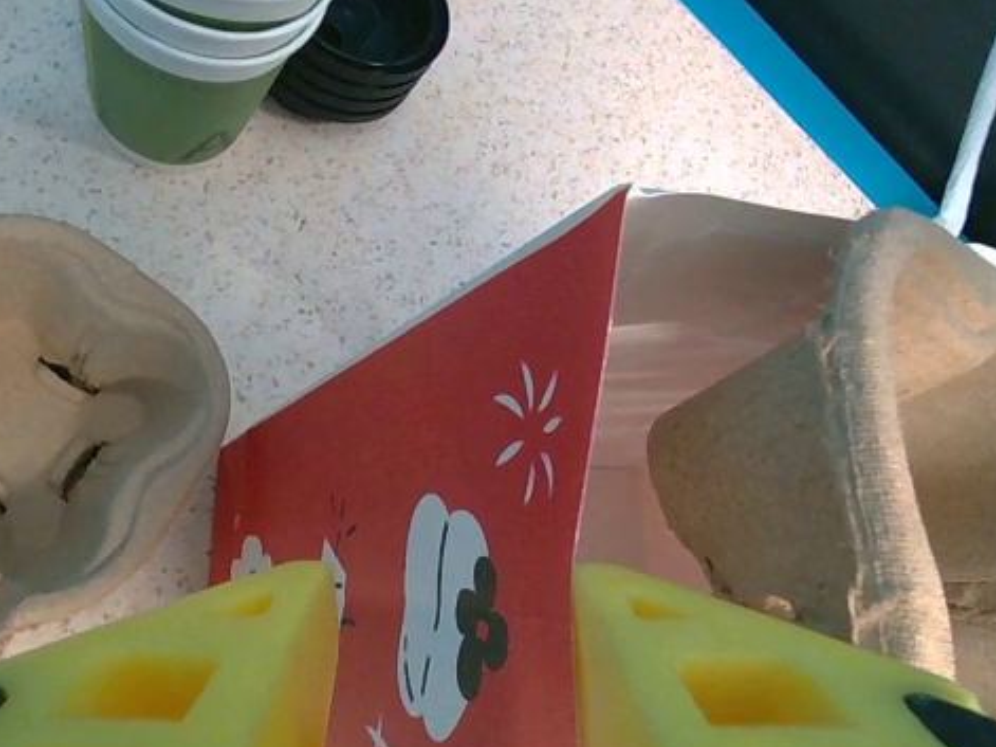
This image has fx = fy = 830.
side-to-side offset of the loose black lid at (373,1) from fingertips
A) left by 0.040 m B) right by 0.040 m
A) left by 0.040 m

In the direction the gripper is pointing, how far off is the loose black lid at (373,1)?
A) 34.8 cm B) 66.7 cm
A) 34.8 cm

